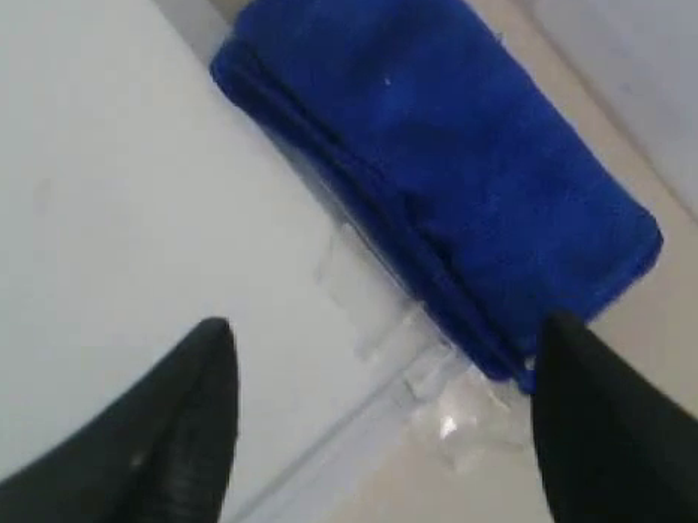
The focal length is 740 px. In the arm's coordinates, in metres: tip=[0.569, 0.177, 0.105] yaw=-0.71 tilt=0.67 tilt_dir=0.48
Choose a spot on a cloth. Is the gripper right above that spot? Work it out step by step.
Cloth: at (430, 150)
Going straight down, the gripper lands at: (277, 365)
Offset right in the image ≈ 0.036 m
Offset up in the image ≈ 0.061 m
Image right, in the arm's axes = (cos(yaw), sin(yaw)) = (cos(-0.71), sin(-0.71)) = (0.758, -0.652)
Image up, in the arm's axes = (-sin(yaw), cos(yaw)) = (0.652, 0.758)
Move = offset right * image right + offset up * image up = 0.036 * (0.758, -0.652) + 0.061 * (0.652, 0.758) = (0.067, 0.023) m
Target = tip + move = (0.569, 0.177) + (0.067, 0.023) = (0.636, 0.200) m
Distance to move = sqrt(0.067^2 + 0.023^2) = 0.071 m
Lined up (within 0.02 m)? 0.071 >= 0.02, so no
